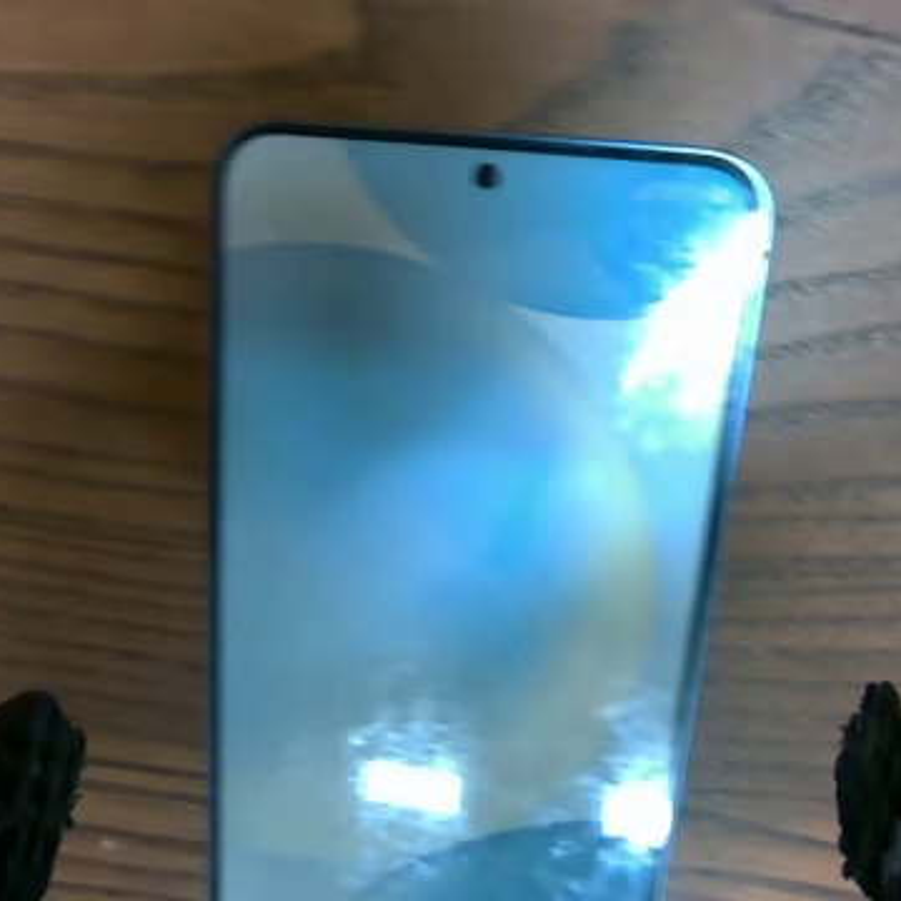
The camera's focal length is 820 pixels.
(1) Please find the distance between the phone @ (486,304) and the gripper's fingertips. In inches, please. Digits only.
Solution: 2.2
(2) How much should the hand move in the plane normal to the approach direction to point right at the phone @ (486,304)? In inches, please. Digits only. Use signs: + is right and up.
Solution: (0.1, 1.6)
